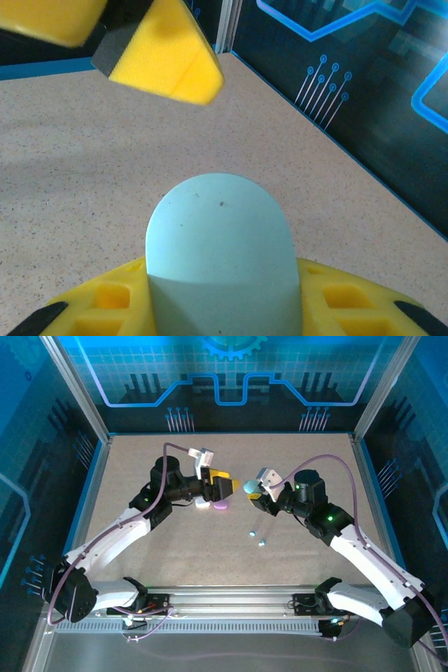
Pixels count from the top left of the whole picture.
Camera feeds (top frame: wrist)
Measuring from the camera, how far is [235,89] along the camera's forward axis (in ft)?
2.270

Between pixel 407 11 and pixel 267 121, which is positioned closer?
pixel 407 11

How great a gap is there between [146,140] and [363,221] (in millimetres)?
420

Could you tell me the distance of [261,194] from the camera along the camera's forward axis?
7.9 cm

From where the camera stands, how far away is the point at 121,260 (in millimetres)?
359

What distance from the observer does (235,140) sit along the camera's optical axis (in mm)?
561

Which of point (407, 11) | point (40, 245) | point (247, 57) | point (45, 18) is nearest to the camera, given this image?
point (45, 18)

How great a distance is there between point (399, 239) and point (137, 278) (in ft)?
1.719

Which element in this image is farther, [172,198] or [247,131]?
[247,131]

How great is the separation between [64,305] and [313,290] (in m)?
0.059

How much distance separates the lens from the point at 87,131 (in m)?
0.502

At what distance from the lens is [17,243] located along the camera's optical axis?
1.139ft

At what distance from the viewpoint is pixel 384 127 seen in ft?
1.802

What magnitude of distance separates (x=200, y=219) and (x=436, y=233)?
590mm

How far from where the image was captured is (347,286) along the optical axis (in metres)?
0.068

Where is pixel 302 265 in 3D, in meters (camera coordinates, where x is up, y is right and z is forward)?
(-0.028, 0.023, 0.081)

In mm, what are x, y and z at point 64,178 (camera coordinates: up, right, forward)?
(-13, -250, 425)

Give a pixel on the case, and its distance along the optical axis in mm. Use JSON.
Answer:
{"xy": [219, 252], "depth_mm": 71}
